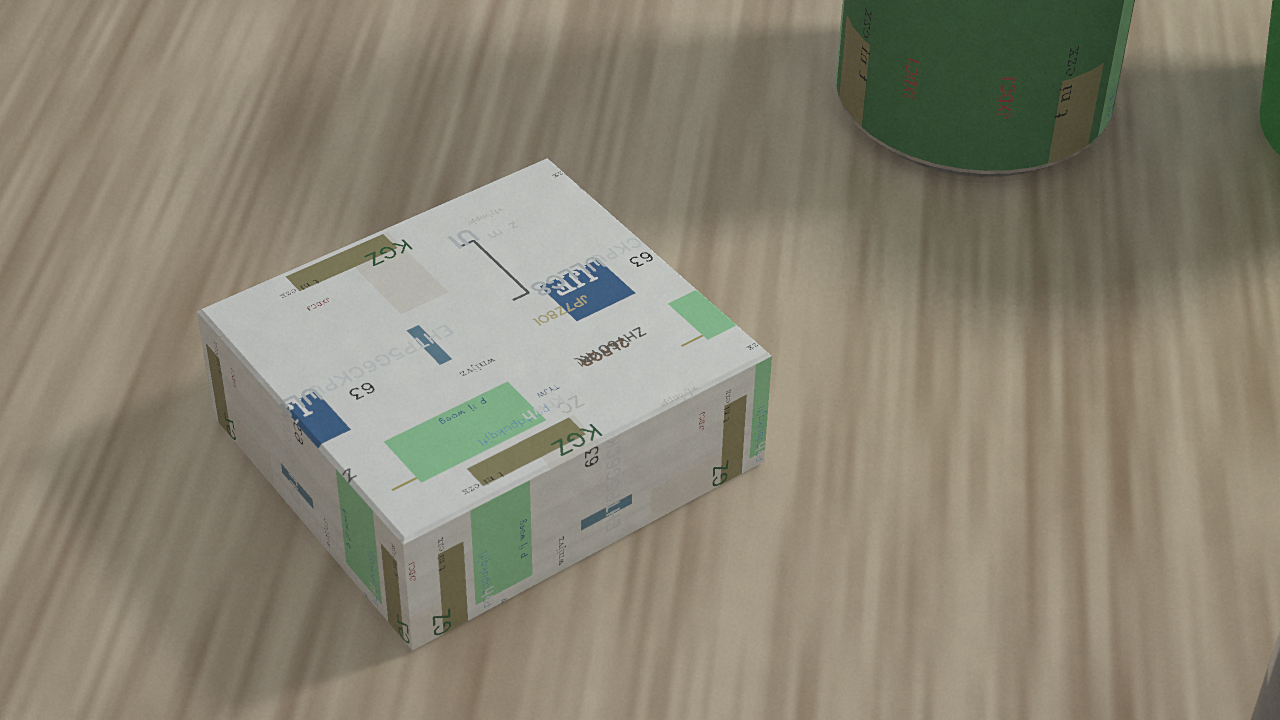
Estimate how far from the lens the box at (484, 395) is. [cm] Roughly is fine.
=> approx. 41cm
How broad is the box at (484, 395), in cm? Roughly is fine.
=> approx. 9cm
